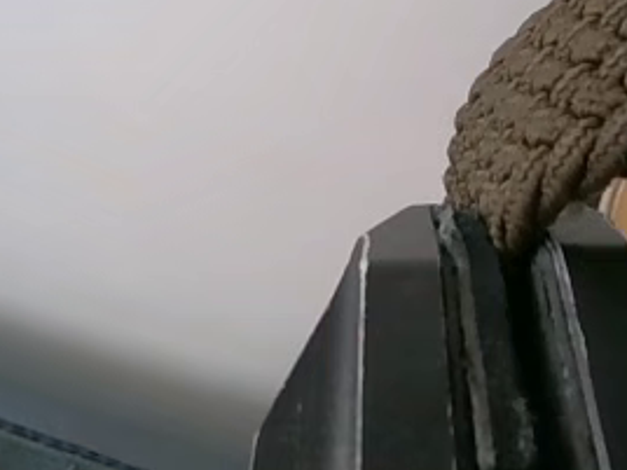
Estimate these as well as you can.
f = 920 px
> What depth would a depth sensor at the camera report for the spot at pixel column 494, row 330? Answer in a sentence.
The distance from the camera to the spot at pixel column 494, row 330 is 2.7 inches.
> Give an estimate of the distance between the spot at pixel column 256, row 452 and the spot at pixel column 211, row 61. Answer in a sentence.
Measured in 3D, the distance from the spot at pixel column 256, row 452 to the spot at pixel column 211, row 61 is 31.5 inches.
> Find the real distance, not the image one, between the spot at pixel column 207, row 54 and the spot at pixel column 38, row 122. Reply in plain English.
Straight-line distance, the spot at pixel column 207, row 54 to the spot at pixel column 38, row 122: 8.9 inches.
